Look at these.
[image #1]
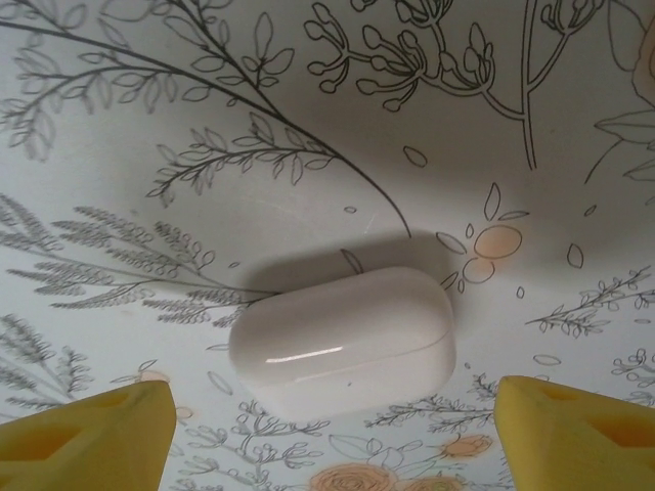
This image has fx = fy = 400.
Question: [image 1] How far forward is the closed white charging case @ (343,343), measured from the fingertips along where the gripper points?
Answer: ~0.9 cm.

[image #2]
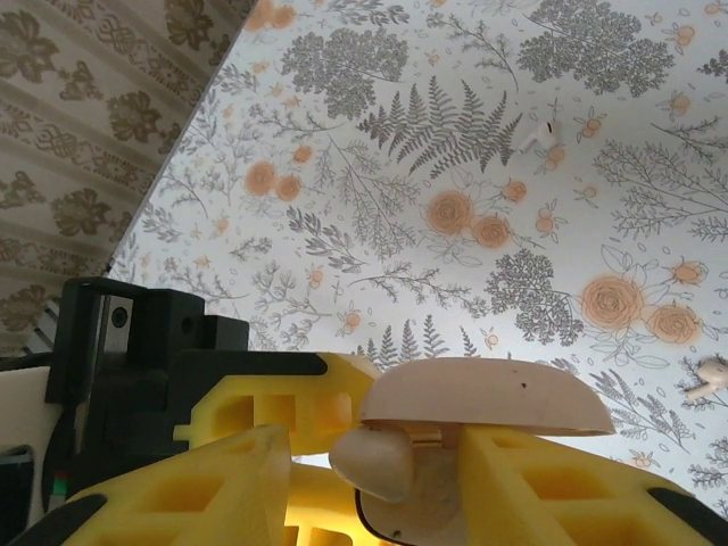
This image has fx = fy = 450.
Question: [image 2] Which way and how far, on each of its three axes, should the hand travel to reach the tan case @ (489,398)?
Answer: 2.2 cm right, 1.3 cm up, 0.2 cm back.

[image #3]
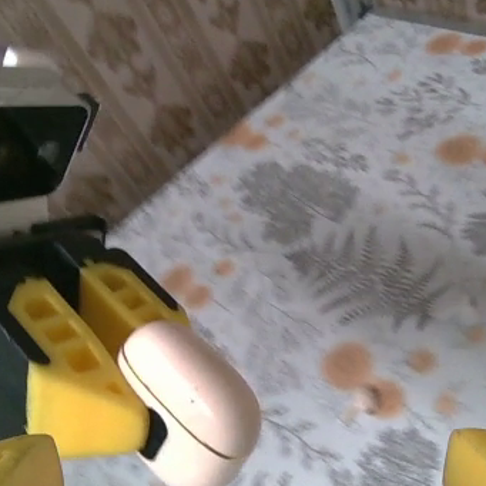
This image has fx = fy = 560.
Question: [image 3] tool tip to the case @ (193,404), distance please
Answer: ~7.0 cm.

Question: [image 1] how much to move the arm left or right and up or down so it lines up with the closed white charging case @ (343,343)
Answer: 0.2 cm right, 0.9 cm up.

